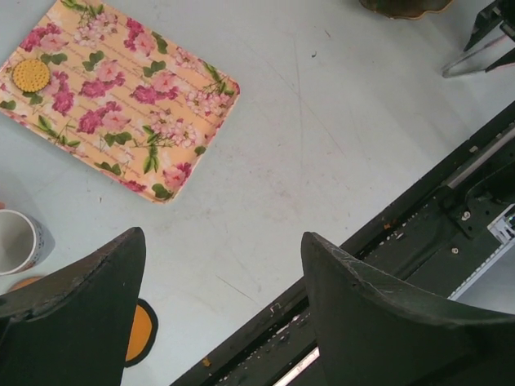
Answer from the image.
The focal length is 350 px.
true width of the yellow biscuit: 51 millimeters
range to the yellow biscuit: 483 millimeters
